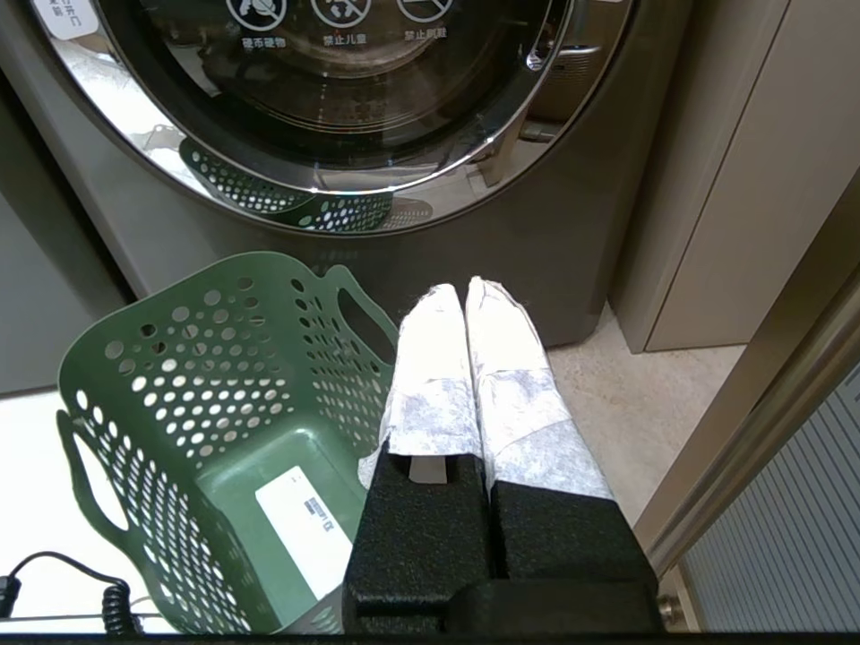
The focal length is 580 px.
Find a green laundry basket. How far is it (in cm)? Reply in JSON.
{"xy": [223, 383], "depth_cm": 72.1}
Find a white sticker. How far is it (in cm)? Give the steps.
Location: (307, 529)
Opposite edges: (285, 546), (333, 516)
Size in pixels = √((333 - 285)² + (546 - 516)²) = 57 px
True size ≈ 6.8 cm
Depth = focal length · true size / size in pixels = 580 · 6.8 / 57 = 69.2 cm
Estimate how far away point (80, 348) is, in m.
0.57
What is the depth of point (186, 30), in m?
0.49
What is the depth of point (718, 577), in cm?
50.4
